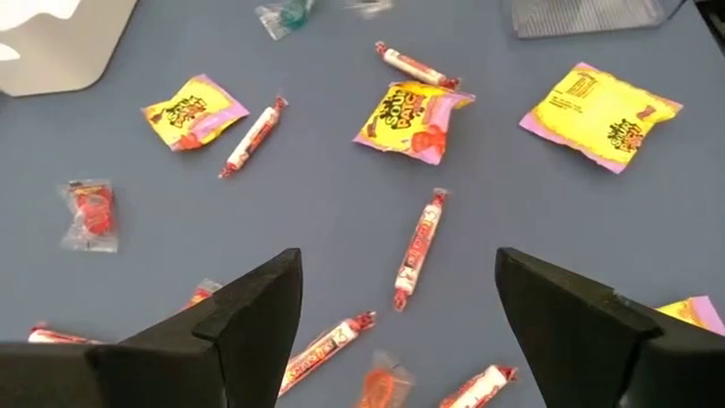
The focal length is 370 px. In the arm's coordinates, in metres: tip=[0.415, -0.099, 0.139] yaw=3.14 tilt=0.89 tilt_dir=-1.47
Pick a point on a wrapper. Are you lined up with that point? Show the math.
Wrapper: pixel (597, 115)
Where the gripper would land if lowered vertically: (410, 351)
Error right in the picture ≈ 0.144 m
Error up in the picture ≈ 0.151 m
Picture right, in the arm's axes = (cos(yaw), sin(yaw)) = (cos(3.14), sin(3.14)) = (-1.000, 0.002)
Picture up, in the arm's axes = (-sin(yaw), cos(yaw)) = (-0.002, -1.000)
Move = error right × picture right + error up × picture up = 0.144 × (-1.000, 0.002) + 0.151 × (-0.002, -1.000) = (-0.144, -0.151) m
Goal = tip + move = (0.415, -0.099) + (-0.144, -0.151) = (0.271, -0.250) m
Distance to move = √((-0.144)² + (-0.151)²) = 0.209 m
Lined up (within 0.02 m)? 0.209 ≥ 0.02, so no
